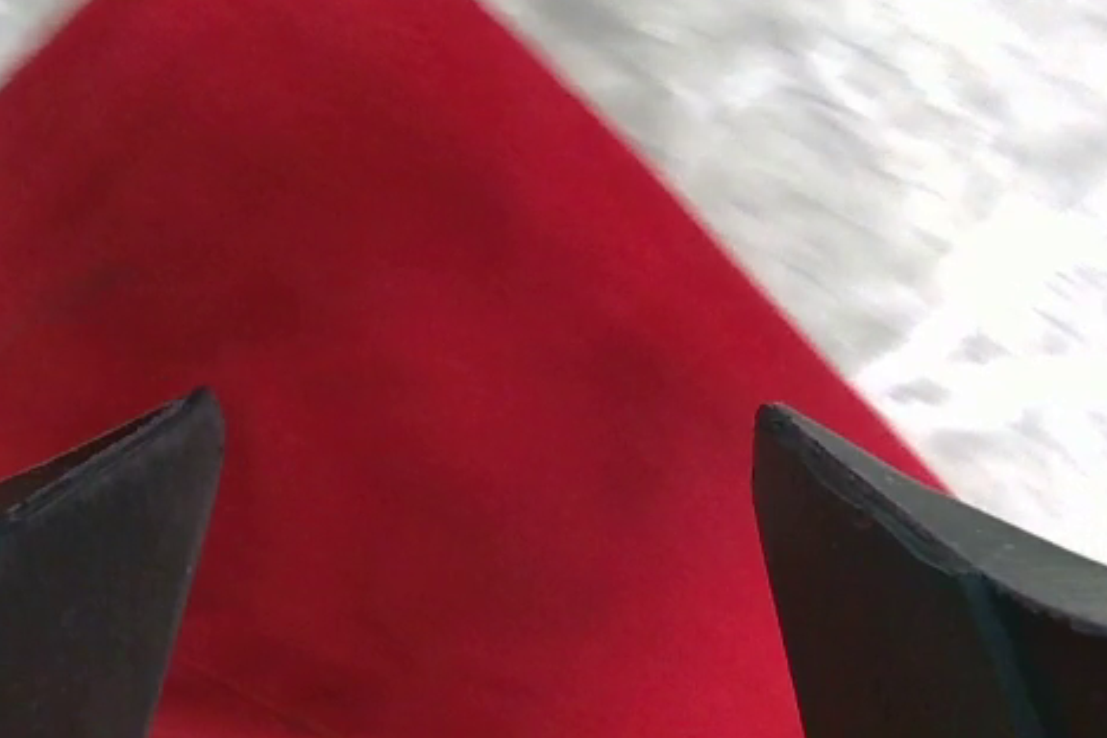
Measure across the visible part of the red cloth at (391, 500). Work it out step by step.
Physical size ≈ 14.7 cm
Endpoints: (156, 731), (685, 214)
Apparent size = √((685 − 156)² + (731 − 214)²) = 740 px
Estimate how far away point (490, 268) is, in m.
0.170
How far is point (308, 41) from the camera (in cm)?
15.0
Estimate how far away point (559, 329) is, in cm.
17.9
